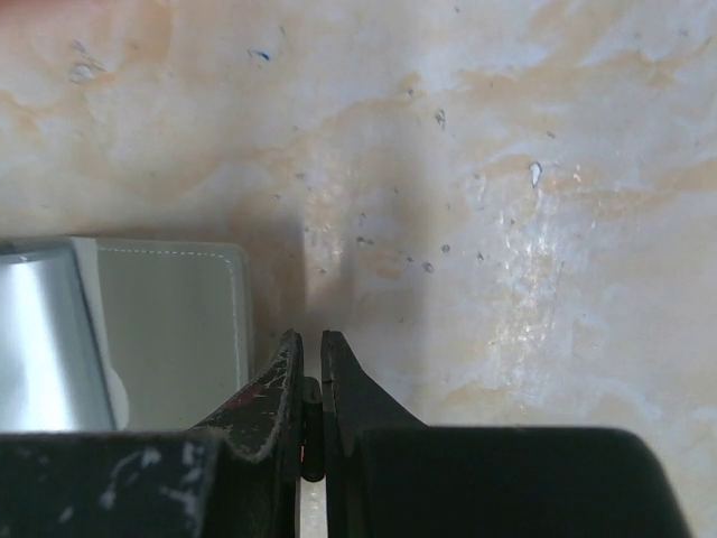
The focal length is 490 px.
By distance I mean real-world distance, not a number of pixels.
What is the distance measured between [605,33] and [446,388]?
0.108 metres

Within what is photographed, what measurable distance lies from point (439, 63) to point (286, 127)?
46 mm

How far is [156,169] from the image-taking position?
0.149 m

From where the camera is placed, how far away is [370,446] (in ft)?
0.118

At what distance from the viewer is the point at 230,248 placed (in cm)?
15.1

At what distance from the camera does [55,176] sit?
0.506ft

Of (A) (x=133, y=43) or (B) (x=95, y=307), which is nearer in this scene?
(A) (x=133, y=43)

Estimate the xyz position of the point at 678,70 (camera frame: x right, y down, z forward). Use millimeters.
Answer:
(81, -50, 126)

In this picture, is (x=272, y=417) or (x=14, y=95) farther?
(x=14, y=95)

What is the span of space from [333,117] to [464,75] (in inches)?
1.48

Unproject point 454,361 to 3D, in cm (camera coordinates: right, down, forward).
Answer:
(3.0, 2.9, 15.2)

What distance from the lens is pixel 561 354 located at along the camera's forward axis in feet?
0.484

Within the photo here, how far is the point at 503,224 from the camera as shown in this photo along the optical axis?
0.462 ft

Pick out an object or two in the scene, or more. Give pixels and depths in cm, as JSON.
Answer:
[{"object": "matte grey panel", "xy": [170, 326], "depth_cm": 16.0}]

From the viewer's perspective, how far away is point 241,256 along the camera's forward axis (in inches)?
5.98

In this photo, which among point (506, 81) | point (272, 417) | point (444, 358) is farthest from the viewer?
point (444, 358)

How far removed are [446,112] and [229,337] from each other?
96 mm

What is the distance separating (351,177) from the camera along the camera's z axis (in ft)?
0.468
